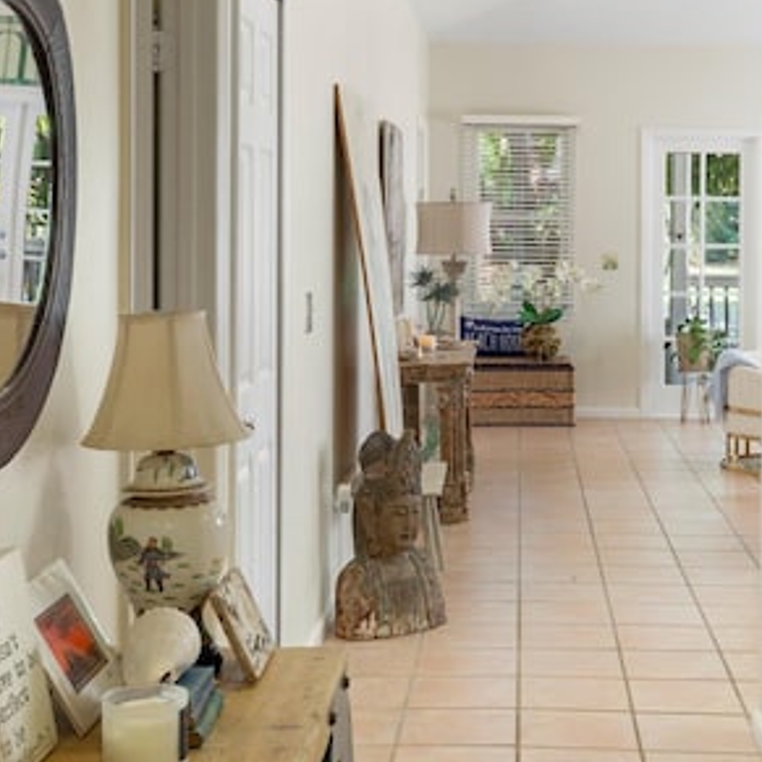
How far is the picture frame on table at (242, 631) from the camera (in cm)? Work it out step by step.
Edge pixels: (218, 578), (259, 680)
True size: about 16.8 cm
Size in pixels = sqrt((259 - 218)^2 + (680 - 578)^2) = 110 px
Focal length: about 1370 px
Distance from the camera = focal length * true size / size in pixels = 1370 * 16.8 / 110 = 209.2 cm
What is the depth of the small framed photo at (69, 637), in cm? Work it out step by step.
Edge pixels: (44, 568), (99, 720)
True size: about 21.4 cm
Size in pixels = sqrt((99 - 44)^2 + (720 - 568)^2) = 162 px
Distance from the camera = focal length * true size / size in pixels = 1370 * 21.4 / 162 = 181.0 cm
